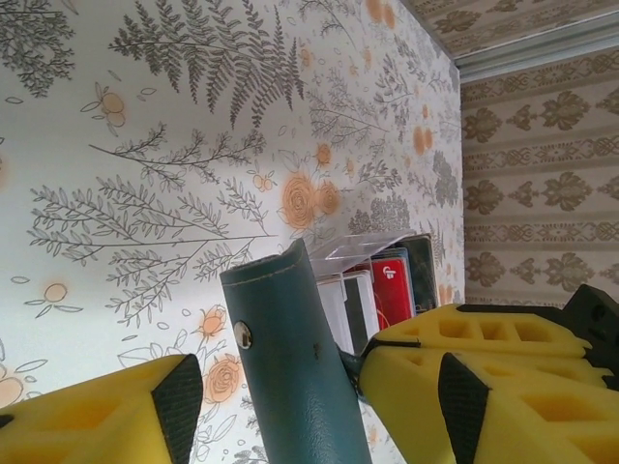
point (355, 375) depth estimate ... 4.8 in
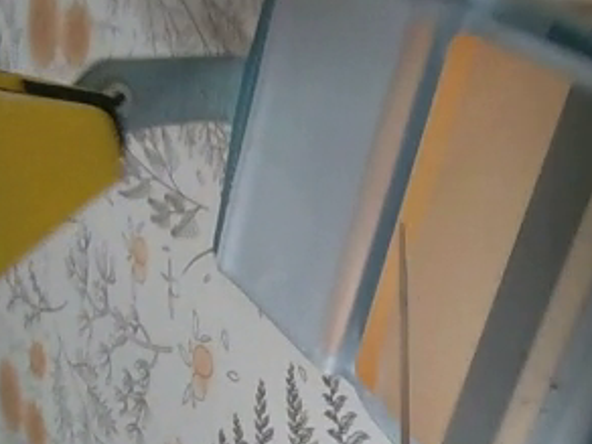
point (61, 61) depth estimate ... 14.4 in
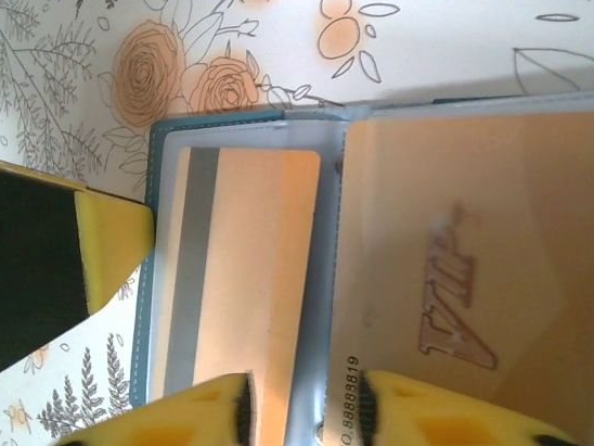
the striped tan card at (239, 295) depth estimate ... 4.9 in
